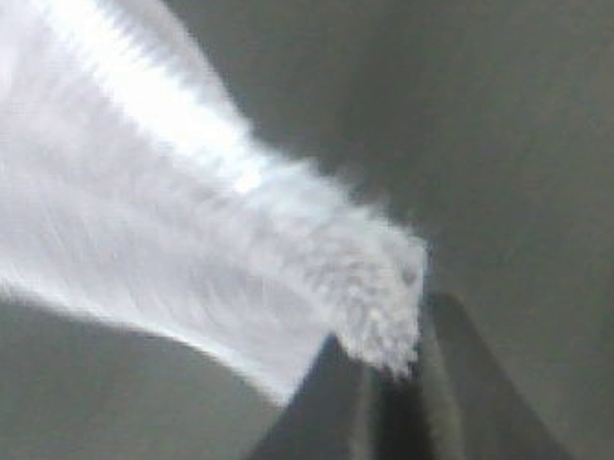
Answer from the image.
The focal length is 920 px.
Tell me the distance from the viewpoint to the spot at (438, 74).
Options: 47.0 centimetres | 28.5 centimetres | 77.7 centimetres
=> 47.0 centimetres
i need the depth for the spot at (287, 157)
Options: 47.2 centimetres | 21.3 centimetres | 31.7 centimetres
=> 47.2 centimetres
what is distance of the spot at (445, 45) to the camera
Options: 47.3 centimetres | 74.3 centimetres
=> 47.3 centimetres
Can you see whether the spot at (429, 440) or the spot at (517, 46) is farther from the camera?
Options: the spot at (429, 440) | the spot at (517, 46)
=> the spot at (517, 46)
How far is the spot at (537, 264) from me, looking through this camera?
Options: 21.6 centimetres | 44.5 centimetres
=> 44.5 centimetres
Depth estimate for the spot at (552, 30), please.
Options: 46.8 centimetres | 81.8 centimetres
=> 46.8 centimetres
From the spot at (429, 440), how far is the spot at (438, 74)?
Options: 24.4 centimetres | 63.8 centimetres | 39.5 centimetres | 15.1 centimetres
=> 39.5 centimetres
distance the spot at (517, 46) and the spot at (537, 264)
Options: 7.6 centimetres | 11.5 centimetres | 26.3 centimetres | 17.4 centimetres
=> 11.5 centimetres
